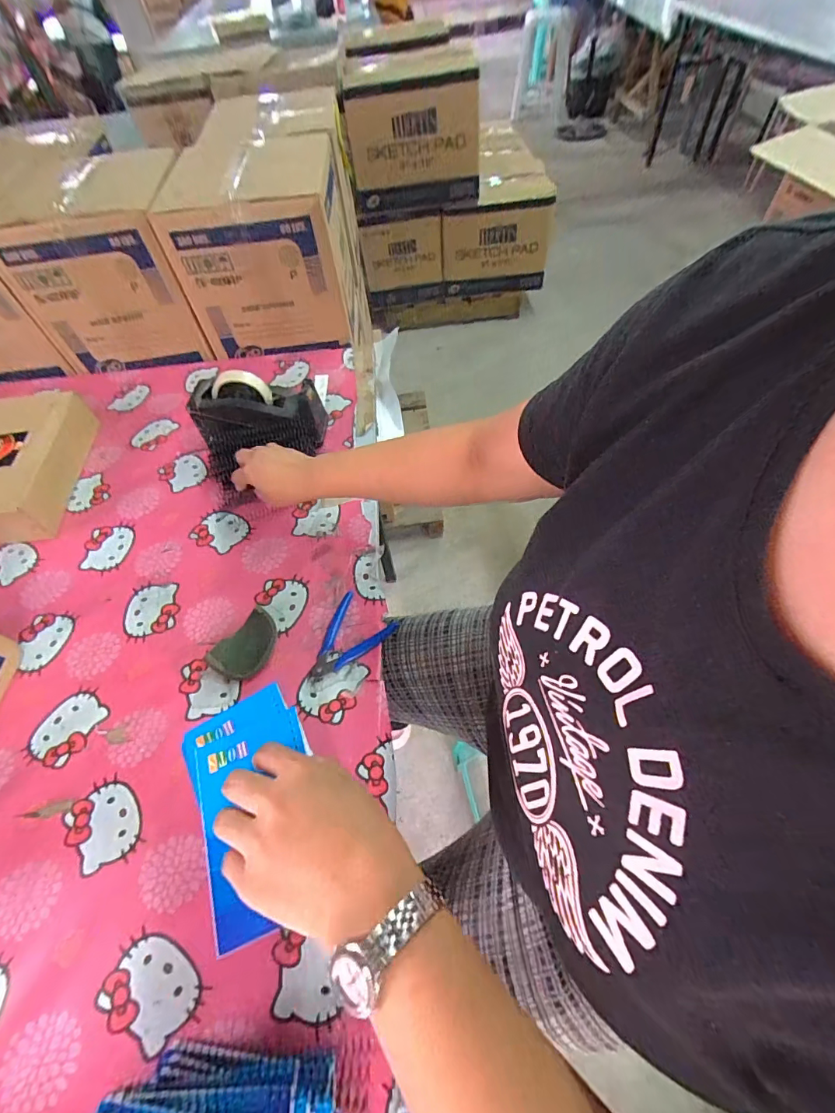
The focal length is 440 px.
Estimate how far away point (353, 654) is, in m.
0.555
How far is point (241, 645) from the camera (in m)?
0.549
